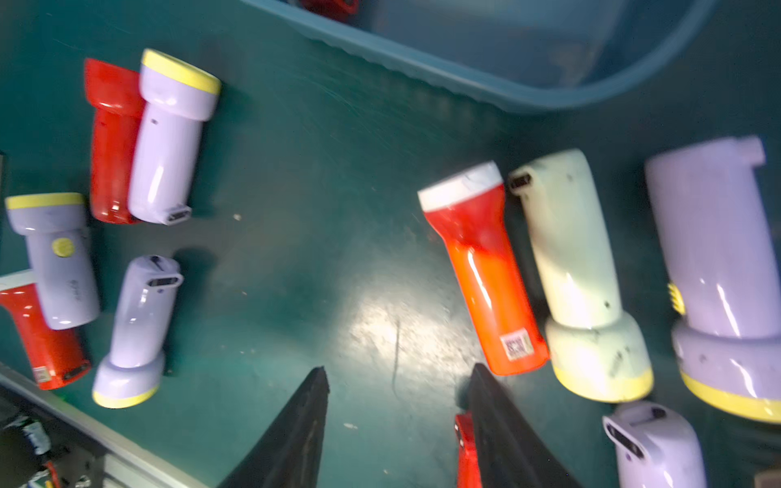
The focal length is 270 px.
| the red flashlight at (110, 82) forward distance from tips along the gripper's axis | 16.4 cm |
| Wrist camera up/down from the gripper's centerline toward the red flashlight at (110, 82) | up |
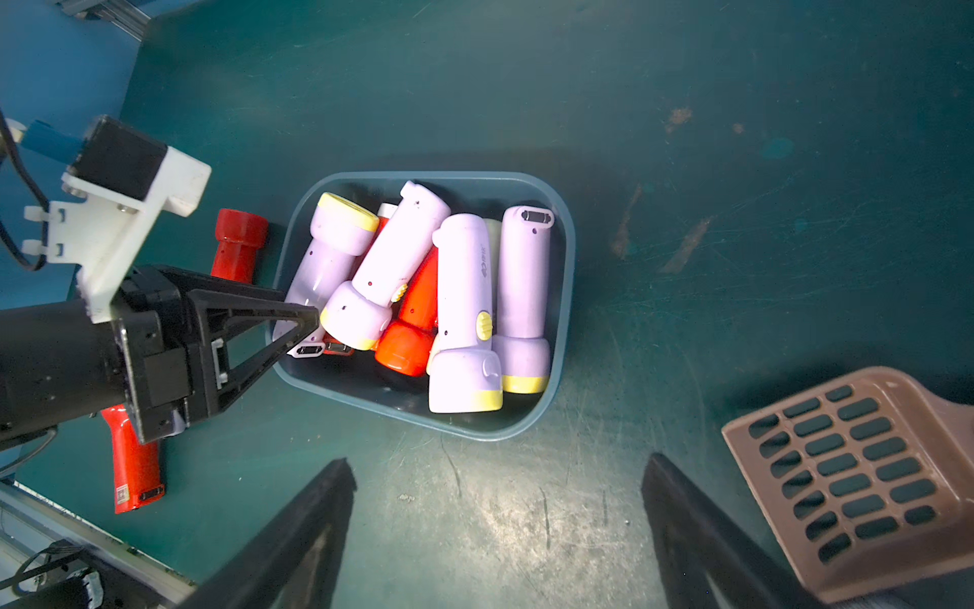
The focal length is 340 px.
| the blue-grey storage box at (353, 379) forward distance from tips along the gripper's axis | 15.5 cm |
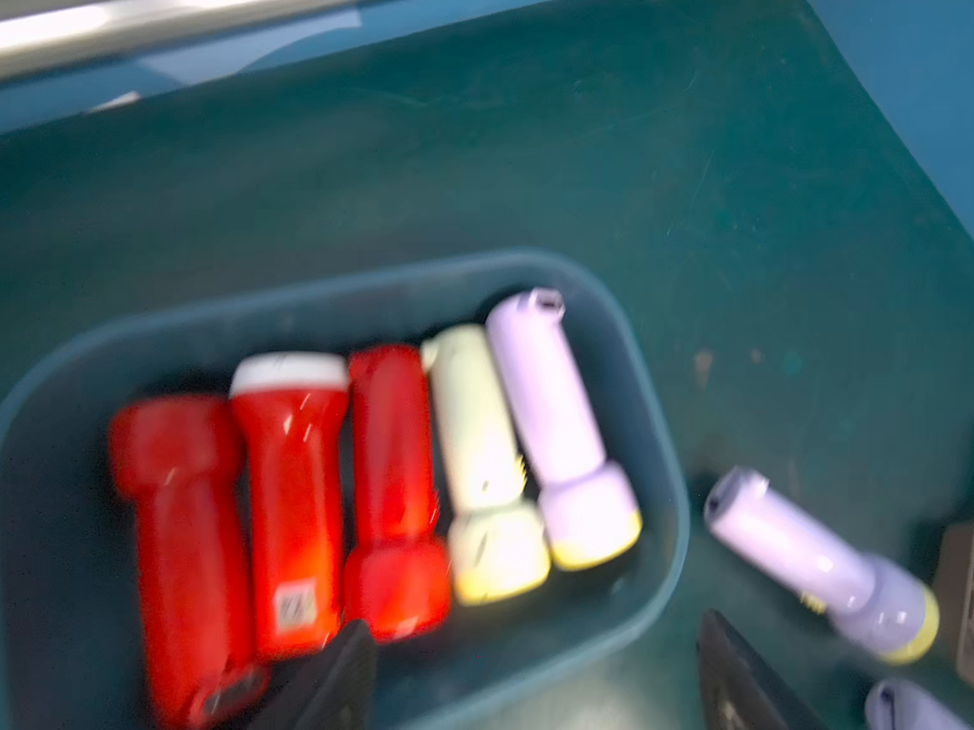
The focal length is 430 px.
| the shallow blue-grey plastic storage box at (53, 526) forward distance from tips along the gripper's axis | 5.0 cm |
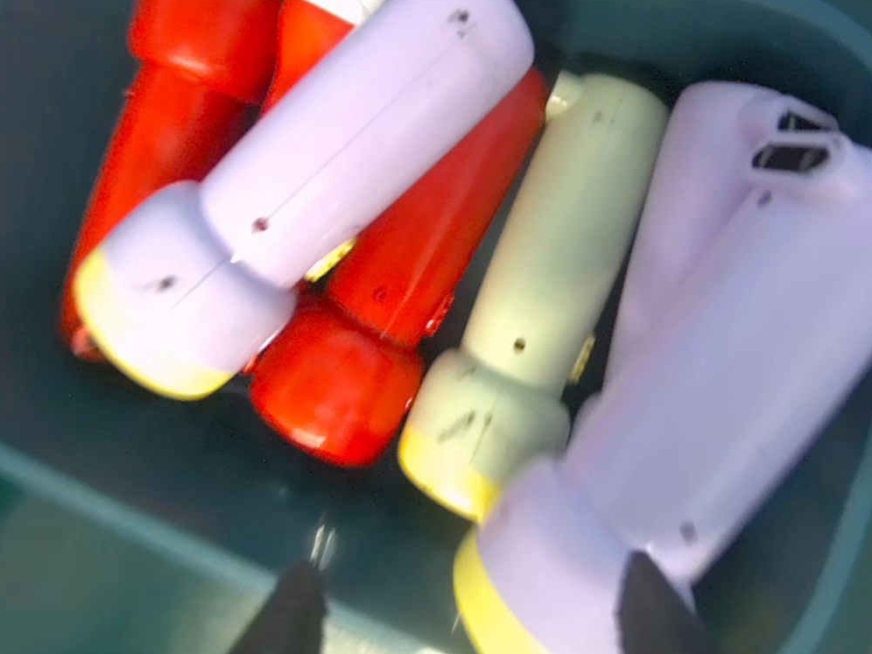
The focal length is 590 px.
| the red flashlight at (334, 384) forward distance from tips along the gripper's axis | 7.3 cm |
